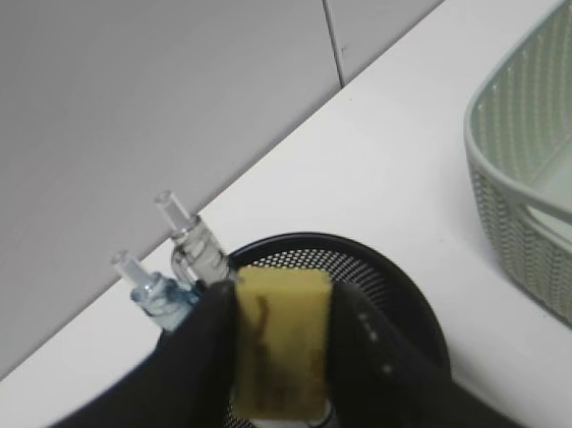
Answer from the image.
(1) The surface at [201, 89] and the surface at [205, 201]: which one is nearer to the camera?
Solution: surface at [201, 89]
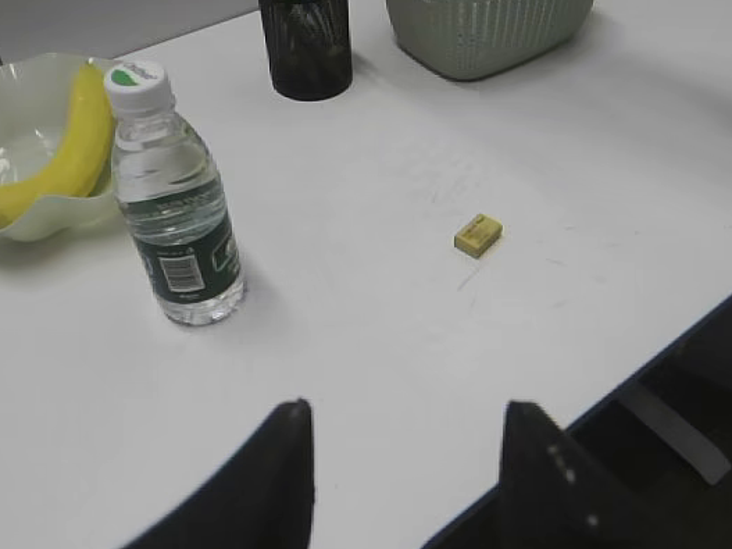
(2) The surface at [153, 235] and the surface at [34, 203]: which one is nearer to the camera?
Solution: surface at [153, 235]
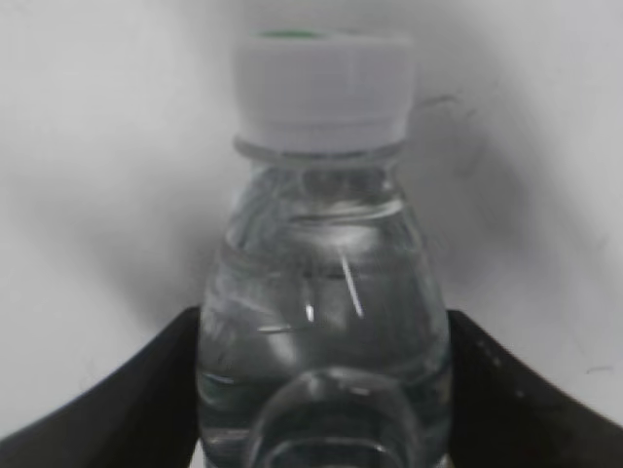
(3) The surface at [106, 138] and the surface at [569, 284]: which one is nearer to the camera?
Solution: surface at [106, 138]
